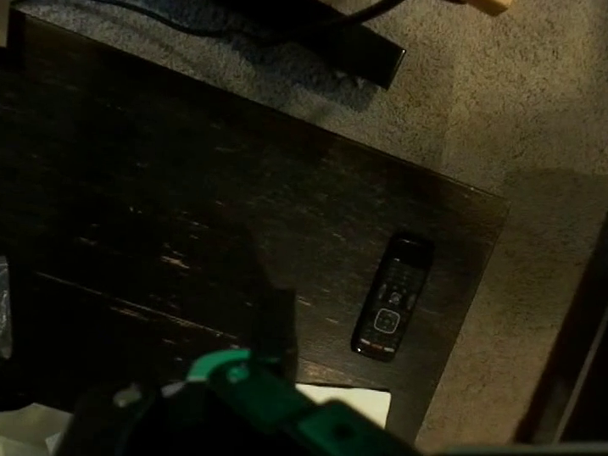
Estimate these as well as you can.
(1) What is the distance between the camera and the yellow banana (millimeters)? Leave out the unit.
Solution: no yellow banana visible
